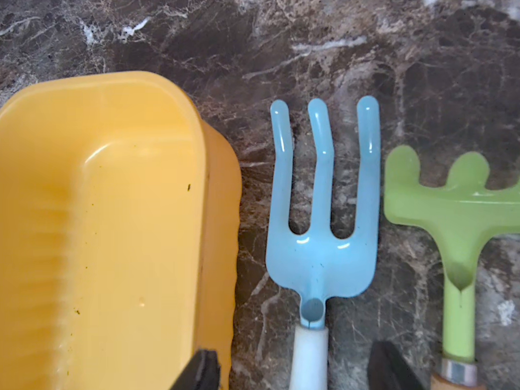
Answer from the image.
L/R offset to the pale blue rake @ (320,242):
Right: 0.8 inches.
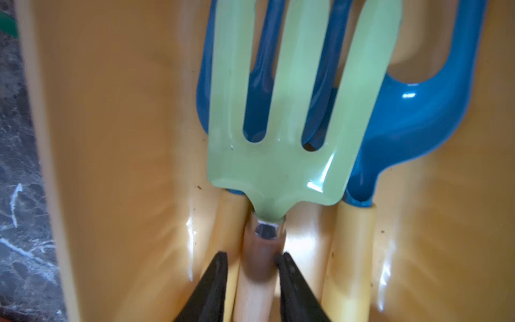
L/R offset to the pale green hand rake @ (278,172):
Right: 0.5 inches.
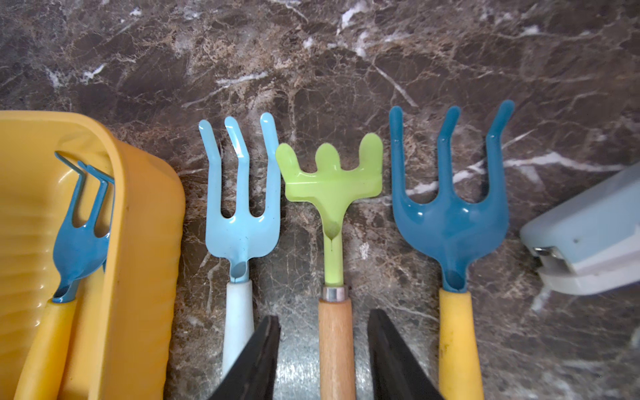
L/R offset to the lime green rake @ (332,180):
Right: 0.4 inches.
